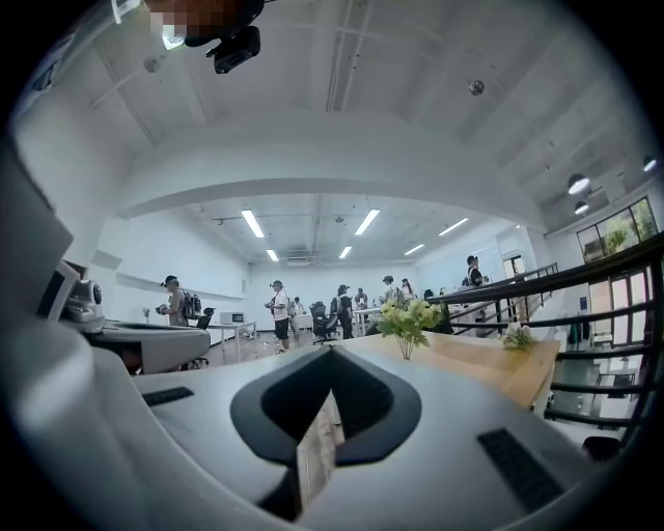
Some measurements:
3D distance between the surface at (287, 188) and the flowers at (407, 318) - 132 centimeters.
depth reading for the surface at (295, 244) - 531 centimeters.
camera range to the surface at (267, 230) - 415 centimeters.
